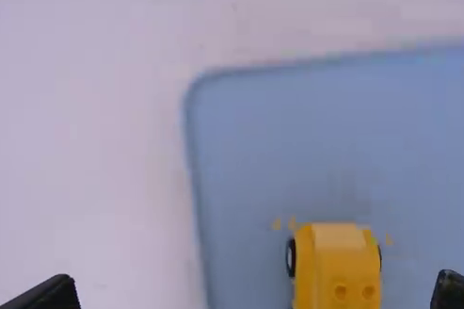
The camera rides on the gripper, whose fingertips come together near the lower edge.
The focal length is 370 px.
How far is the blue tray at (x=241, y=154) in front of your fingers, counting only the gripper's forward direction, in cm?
around 18.7 centimetres
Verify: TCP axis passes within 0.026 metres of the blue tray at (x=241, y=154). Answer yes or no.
no
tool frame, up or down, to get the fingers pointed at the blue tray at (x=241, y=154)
down
